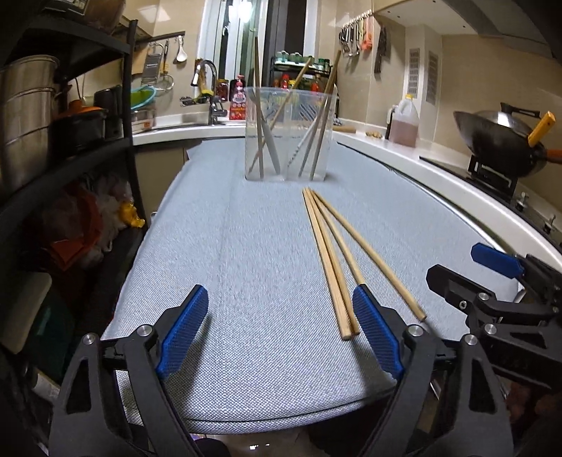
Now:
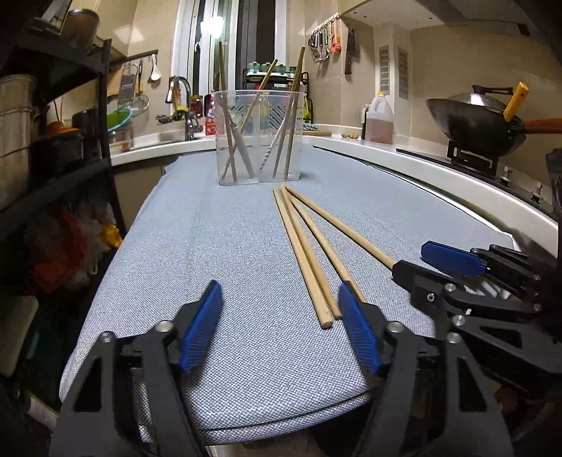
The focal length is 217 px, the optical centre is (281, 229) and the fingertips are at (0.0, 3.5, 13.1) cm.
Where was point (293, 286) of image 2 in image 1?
[318, 297]
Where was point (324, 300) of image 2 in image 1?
[345, 314]
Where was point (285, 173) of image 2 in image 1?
[311, 173]
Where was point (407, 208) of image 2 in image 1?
[424, 223]
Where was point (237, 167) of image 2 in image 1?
[264, 163]
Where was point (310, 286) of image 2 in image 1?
[335, 297]
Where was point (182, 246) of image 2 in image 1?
[213, 247]
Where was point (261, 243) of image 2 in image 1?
[289, 250]
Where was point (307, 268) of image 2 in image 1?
[333, 278]
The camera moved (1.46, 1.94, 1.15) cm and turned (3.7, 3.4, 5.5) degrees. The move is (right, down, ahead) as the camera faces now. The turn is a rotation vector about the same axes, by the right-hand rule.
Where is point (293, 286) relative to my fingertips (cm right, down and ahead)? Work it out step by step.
Same point in image 1: (318, 297)
Lens distortion: small
With the camera's turn undone = (318, 297) rotated by (-3.7, -3.4, -5.5) degrees = (313, 309)
Shift in y = 309 - 286 = 23 px
Pixels from centre = 309 - 229 = 80 px
Depth = (focal length * move down - pixels from centre * move ahead) / shift = (217 * 1.94 - 80 * 1.15) / 23 = (420.98 - 92) / 23 = 328.98 / 23 = 14.3 cm
Right of the camera ~ 0.9 cm
Down from the camera ~ 3.9 cm
Offset = (right, down, depth) - fingertips = (0.9, 3.9, 14.3) - (0.0, 3.5, 13.1) = (0.9, 0.4, 1.2) cm
Between the fingers? maybe
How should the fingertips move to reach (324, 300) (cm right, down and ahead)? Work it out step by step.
Same point in image 1: (345, 314)
Lens distortion: too large to triangulate
Depth by eye ~ 11.9 cm
Right of the camera ~ 2.5 cm
Down from the camera ~ 4.1 cm
Offset = (right, down, depth) - fingertips = (2.5, 4.1, 11.9) - (0.0, 3.5, 13.1) = (2.5, 0.6, -1.2) cm
Between the fingers? maybe
